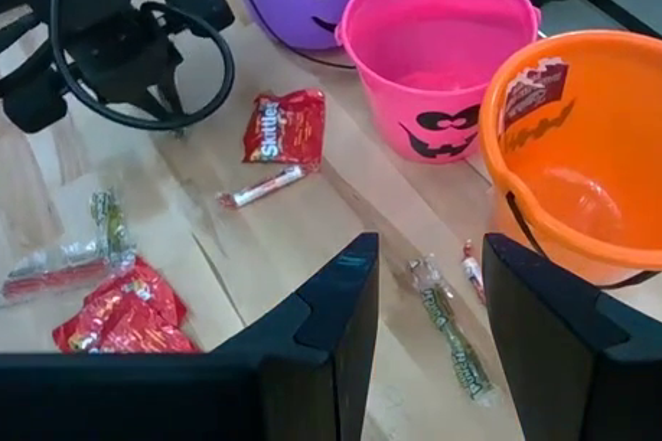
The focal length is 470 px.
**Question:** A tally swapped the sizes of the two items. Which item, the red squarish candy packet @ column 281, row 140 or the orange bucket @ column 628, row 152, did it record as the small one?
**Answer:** the orange bucket

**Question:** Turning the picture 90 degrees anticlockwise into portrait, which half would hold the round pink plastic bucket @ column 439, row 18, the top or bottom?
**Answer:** top

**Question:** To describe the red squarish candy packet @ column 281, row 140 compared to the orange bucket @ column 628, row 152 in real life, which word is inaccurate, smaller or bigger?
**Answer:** bigger

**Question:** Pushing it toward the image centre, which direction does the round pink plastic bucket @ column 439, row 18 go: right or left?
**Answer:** left

